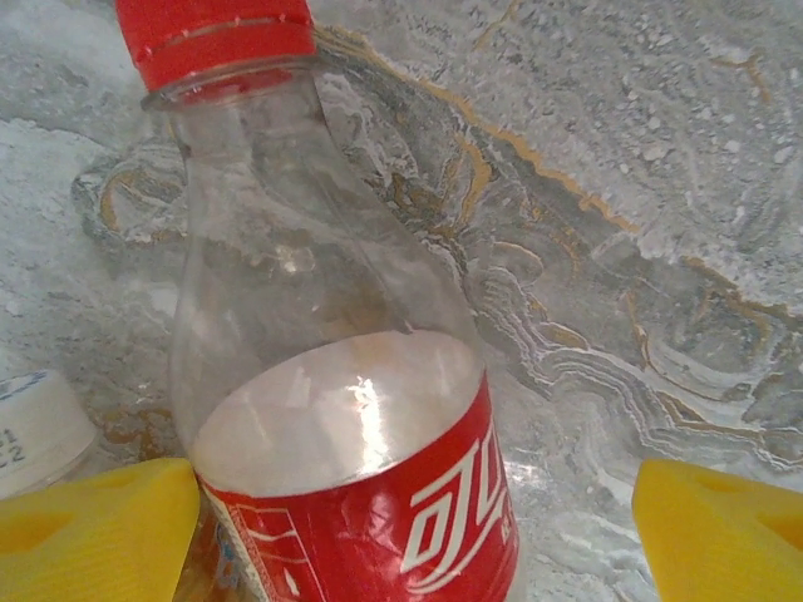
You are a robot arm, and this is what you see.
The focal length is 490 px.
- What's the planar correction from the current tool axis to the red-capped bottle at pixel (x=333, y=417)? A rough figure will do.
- 1 centimetre left and 2 centimetres up should do it.
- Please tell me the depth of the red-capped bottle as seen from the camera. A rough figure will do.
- Estimated at 8 centimetres.
